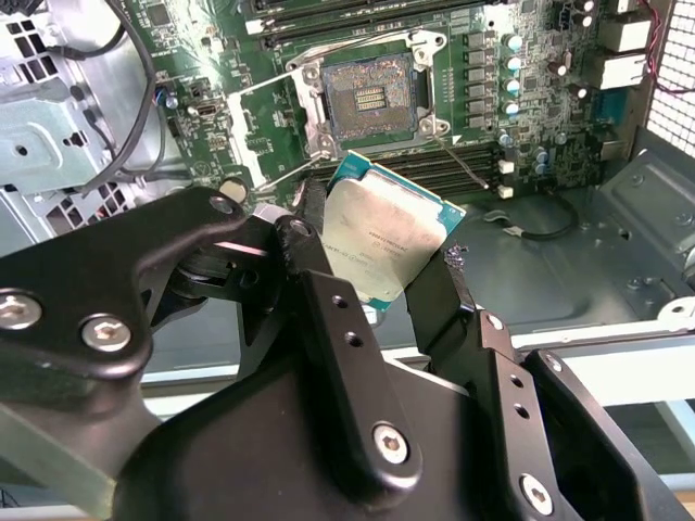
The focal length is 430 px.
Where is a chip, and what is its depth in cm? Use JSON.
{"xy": [380, 244], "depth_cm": 14.5}
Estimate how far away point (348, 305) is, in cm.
8.8
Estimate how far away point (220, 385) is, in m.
0.234
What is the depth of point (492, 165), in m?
0.311
